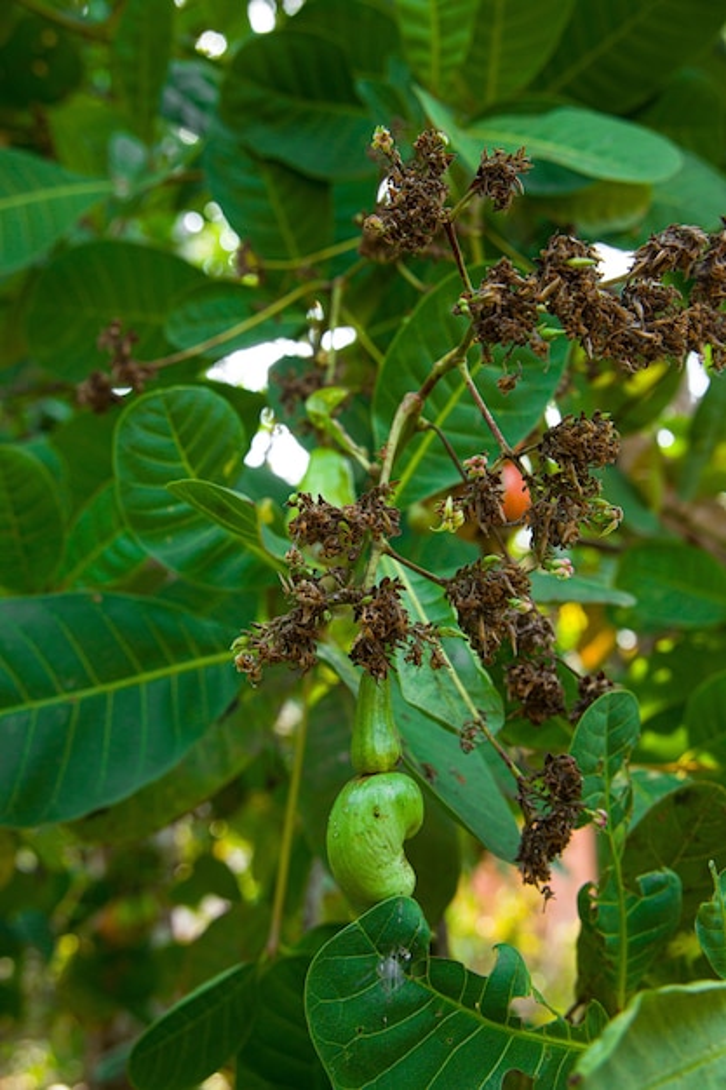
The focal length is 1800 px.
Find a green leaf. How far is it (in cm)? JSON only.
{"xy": [446, 718], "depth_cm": 47.2}
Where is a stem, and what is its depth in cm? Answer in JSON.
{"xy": [289, 831], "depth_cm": 62.0}
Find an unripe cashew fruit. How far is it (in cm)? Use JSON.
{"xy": [375, 836], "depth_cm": 43.0}
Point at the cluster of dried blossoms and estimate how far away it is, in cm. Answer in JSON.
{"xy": [336, 594], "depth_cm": 44.4}
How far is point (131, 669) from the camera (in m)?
0.595
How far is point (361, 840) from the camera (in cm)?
43.1
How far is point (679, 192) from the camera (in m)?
0.753
